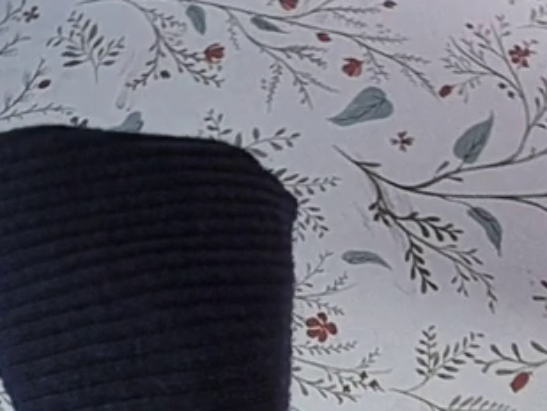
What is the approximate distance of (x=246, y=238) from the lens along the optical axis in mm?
72

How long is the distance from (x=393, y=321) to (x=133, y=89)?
18.8cm

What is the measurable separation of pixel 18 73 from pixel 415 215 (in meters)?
0.245

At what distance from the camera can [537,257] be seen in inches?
11.21

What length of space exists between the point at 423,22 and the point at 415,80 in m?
0.038

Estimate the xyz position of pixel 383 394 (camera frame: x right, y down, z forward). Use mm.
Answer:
(53, 89, 275)

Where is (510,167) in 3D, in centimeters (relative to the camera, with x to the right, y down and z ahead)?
(12.3, -1.7, 29.8)

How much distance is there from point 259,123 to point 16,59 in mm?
160

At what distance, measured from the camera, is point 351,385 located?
0.909ft

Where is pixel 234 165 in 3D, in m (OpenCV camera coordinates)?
(-0.005, -0.005, 0.073)

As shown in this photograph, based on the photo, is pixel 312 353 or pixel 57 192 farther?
pixel 312 353

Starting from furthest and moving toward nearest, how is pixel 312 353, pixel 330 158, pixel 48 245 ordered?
pixel 330 158, pixel 312 353, pixel 48 245

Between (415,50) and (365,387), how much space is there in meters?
0.177

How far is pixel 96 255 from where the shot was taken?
2.53 inches

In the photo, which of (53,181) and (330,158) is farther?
(330,158)

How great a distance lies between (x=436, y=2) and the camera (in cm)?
32.7

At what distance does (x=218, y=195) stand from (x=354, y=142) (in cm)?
24.5

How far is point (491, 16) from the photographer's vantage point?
0.322 meters

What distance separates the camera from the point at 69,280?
0.209ft

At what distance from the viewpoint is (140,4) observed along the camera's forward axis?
1.129 feet

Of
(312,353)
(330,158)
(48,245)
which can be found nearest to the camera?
(48,245)

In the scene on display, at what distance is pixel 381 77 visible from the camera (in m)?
0.317

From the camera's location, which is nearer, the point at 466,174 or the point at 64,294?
the point at 64,294
